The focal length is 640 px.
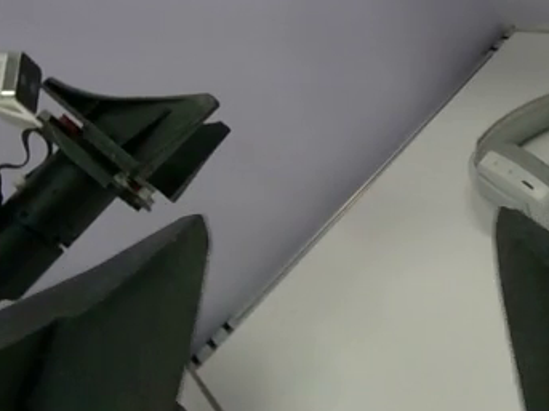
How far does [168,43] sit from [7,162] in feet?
0.736

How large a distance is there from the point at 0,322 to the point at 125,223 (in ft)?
2.468

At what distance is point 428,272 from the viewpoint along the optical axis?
71.1 cm

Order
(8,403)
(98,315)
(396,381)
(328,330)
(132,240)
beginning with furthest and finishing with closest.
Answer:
(132,240), (328,330), (396,381), (98,315), (8,403)

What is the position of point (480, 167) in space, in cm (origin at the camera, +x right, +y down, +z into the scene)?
(21.4, -3.9, 63.5)

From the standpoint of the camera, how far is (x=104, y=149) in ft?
1.521

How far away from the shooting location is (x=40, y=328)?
0.088 metres

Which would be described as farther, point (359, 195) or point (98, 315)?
point (359, 195)

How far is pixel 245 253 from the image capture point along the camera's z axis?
2.998ft

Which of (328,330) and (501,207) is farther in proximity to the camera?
(328,330)

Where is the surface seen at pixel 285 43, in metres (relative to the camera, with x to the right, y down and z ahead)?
(0.015, -0.218, 0.846)

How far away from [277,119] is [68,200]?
0.441m

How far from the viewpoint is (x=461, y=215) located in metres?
0.740

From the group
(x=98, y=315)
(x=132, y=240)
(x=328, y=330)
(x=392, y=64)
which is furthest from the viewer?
(x=392, y=64)

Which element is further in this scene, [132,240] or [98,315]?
[132,240]

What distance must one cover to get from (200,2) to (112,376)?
739 millimetres

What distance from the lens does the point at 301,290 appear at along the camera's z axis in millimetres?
837

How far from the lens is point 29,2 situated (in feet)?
2.341

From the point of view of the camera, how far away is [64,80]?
0.751 meters

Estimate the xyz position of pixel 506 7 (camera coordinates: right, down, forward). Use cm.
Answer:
(37.2, -31.8, 95.4)

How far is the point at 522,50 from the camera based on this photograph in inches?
35.31

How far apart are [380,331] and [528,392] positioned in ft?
1.936
